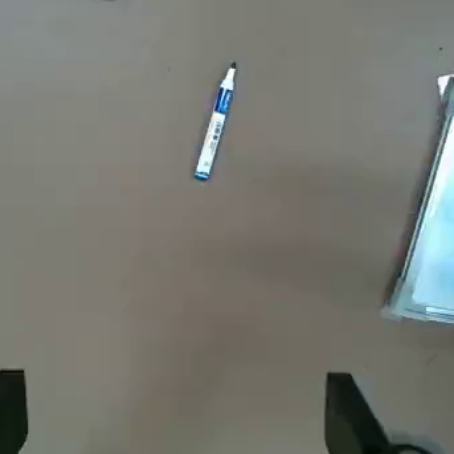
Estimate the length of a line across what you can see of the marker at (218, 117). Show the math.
Actual span ≈ 13.6 cm
Edges: (200, 179), (234, 63)
Apparent span = sqrt((234 - 200)^2 + (179 - 63)^2) = 121 px
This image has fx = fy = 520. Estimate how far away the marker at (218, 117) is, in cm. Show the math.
Distance from the camera = focal length * actual span / apparent span = 520 * 13.6 / 121 = 58.4 cm
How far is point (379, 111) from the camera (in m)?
0.598
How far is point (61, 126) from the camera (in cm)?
58.7
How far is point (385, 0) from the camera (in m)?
0.570
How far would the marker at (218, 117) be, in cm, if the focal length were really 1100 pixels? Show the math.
Distance from the camera = focal length * actual span / apparent span = 1100 * 13.6 / 121 = 123.6 cm
